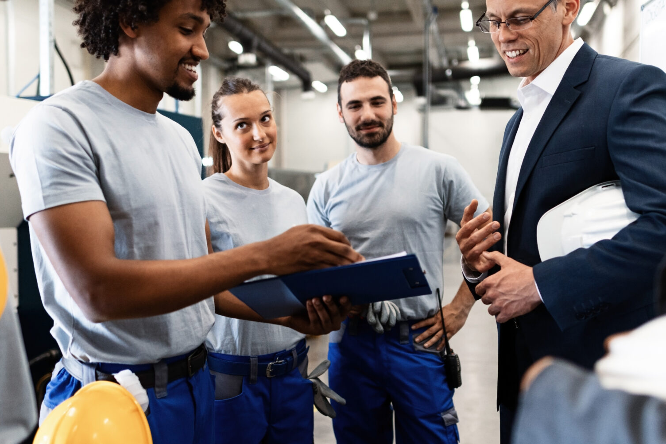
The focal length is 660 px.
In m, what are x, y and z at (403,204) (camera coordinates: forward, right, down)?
(2.56, 0.27, -0.07)

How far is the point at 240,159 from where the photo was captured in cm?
259

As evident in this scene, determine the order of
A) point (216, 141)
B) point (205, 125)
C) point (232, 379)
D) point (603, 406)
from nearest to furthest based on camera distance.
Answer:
point (603, 406) < point (232, 379) < point (216, 141) < point (205, 125)

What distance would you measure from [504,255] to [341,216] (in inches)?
43.4

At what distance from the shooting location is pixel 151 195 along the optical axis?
4.97ft

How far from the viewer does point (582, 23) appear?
965cm

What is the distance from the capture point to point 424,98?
48.6ft

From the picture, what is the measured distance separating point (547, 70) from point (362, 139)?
42.6 inches

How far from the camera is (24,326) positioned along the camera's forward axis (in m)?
3.21

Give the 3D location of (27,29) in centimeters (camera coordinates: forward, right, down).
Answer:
(885, -403, -253)

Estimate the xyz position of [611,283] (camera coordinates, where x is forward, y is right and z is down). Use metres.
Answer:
(1.41, 0.61, 0.14)

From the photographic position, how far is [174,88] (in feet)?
5.51

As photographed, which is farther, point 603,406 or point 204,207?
point 204,207

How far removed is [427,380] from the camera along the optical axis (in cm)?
237

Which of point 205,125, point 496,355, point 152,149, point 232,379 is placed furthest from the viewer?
point 205,125

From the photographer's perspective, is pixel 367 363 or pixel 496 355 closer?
pixel 367 363

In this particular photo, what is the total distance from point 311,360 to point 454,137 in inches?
414

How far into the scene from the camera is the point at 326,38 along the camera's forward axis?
1156 cm

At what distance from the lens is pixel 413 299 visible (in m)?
2.41

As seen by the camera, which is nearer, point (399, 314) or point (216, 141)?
point (399, 314)

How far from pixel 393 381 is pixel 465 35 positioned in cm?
1252

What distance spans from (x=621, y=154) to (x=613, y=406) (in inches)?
40.1

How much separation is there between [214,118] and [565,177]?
1651 millimetres
